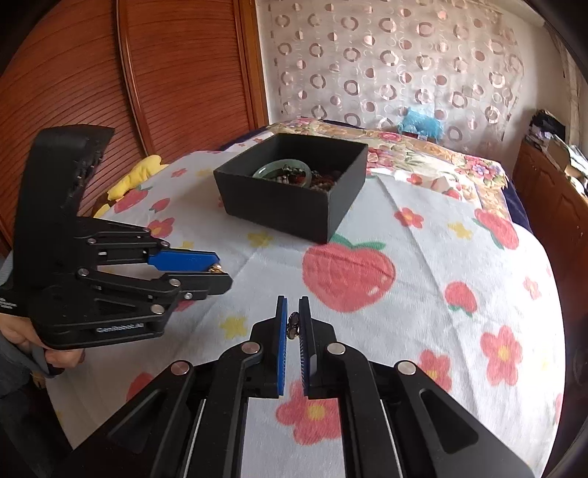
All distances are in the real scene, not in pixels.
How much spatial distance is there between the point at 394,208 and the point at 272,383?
22.7 cm

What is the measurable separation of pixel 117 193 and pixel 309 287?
629mm

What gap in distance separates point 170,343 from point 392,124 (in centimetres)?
208.0

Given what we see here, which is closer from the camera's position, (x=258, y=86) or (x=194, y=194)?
(x=194, y=194)

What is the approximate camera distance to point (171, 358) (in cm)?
13.5

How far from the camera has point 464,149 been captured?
4.411 feet

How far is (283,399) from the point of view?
0.116 metres

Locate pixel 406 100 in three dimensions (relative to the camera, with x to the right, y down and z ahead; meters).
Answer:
(0.931, -1.211, 1.400)

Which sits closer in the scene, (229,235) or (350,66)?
(229,235)

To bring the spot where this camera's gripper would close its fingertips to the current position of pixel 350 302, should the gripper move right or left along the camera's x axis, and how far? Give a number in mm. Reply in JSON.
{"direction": "right", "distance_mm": 41}

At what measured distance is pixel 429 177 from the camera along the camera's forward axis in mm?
729

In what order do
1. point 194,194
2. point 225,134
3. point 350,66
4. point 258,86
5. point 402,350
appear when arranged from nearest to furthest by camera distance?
point 402,350 → point 194,194 → point 225,134 → point 350,66 → point 258,86

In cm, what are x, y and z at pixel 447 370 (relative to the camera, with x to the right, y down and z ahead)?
(10.5, 8.3, 11.1)

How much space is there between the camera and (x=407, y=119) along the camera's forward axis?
1492 millimetres

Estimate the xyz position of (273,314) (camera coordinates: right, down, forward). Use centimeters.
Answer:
(-1.4, 4.8, 16.0)

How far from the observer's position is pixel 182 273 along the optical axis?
136 mm

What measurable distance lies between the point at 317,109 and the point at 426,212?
2.031 m

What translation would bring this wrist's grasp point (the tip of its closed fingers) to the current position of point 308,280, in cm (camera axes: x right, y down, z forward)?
(1.1, -1.1, 4.9)

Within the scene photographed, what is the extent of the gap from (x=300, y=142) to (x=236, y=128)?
3.481 feet

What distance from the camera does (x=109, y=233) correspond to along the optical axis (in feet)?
0.422

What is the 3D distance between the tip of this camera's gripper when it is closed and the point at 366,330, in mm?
55

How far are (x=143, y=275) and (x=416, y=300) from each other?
0.831 feet

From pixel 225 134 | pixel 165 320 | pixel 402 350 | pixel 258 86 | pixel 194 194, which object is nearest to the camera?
pixel 165 320

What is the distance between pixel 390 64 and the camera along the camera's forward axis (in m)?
1.230

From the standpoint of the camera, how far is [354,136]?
1.133m

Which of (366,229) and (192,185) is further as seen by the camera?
(192,185)

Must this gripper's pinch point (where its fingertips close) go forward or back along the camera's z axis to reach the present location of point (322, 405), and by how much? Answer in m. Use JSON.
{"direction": "back", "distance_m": 0.018}
